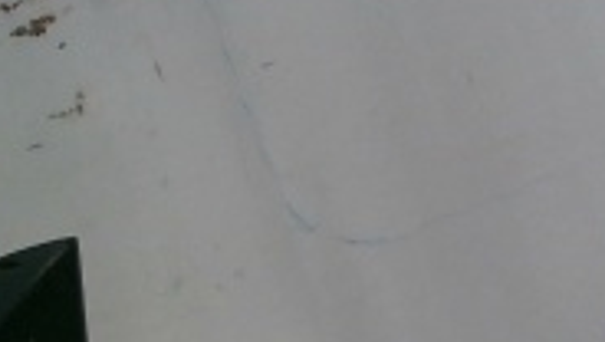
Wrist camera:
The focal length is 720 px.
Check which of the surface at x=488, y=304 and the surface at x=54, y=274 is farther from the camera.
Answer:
surface at x=488, y=304
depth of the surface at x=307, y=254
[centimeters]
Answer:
25.4
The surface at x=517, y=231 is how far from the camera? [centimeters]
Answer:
26.0
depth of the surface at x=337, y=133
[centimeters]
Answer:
26.2
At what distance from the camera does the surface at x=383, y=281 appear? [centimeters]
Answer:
25.4
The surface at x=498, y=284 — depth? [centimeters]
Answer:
25.6
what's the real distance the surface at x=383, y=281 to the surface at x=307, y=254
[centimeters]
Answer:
2.9
